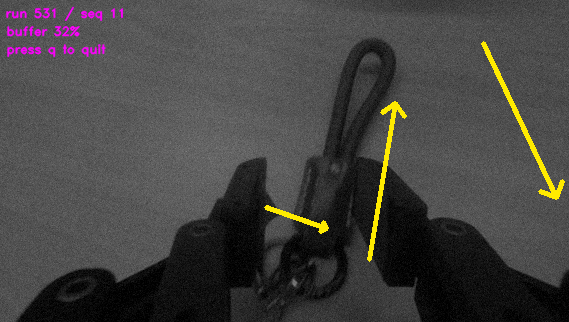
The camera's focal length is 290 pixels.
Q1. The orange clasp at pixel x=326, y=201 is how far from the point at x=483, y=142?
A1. Straight line: 7.9 centimeters.

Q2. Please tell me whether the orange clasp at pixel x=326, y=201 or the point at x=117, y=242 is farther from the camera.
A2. It's the point at x=117, y=242.

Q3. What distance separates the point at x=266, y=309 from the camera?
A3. 12.1 centimeters, roughly.

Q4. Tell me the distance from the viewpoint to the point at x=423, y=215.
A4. The depth is 7.0 centimeters.

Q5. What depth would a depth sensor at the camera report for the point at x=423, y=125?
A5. Its depth is about 14.1 centimeters.

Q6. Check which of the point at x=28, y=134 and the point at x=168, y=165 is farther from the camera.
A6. The point at x=28, y=134, it's more distant.

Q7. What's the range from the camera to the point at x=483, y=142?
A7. That's 13.3 centimeters.

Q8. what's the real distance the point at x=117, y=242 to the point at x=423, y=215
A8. Roughly 14.7 centimeters in a straight line.

